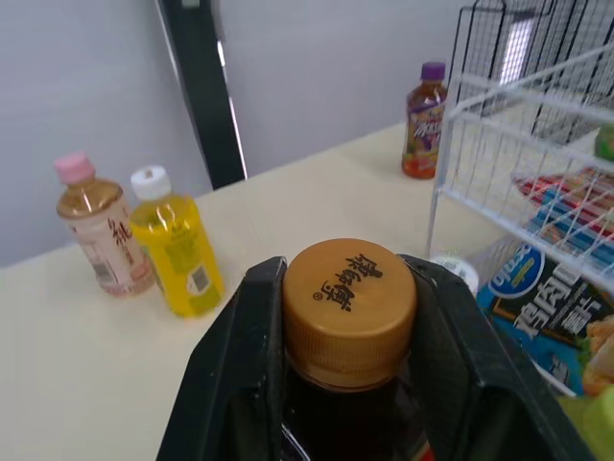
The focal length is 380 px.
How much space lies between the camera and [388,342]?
0.237 feet

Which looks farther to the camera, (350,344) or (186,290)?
(186,290)

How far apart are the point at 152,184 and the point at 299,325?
0.274 metres

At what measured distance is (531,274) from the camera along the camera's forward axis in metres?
0.287

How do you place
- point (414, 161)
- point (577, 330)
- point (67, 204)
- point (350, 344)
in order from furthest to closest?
point (414, 161), point (67, 204), point (577, 330), point (350, 344)

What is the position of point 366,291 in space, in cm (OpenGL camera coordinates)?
(1.2, -1.3, -7.9)

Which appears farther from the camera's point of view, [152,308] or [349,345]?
[152,308]

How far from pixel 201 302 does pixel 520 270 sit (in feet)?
0.943

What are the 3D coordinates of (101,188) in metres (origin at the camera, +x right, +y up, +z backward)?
(-0.203, 0.040, -0.365)

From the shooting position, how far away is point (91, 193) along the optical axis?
35.7 cm

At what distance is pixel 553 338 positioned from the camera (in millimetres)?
268

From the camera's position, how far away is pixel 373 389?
0.261 ft

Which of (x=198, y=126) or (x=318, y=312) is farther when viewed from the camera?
(x=198, y=126)

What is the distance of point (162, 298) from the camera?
0.413 m

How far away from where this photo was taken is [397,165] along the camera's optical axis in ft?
1.960

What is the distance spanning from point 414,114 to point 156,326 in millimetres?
410

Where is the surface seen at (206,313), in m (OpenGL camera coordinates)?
(-0.106, -0.086, -0.389)

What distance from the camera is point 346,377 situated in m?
0.075

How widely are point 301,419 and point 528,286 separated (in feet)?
0.867

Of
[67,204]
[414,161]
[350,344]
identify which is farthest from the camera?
[414,161]

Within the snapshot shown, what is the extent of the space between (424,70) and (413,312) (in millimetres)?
490

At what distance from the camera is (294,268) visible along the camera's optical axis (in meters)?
0.085

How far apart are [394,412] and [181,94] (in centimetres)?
76.3
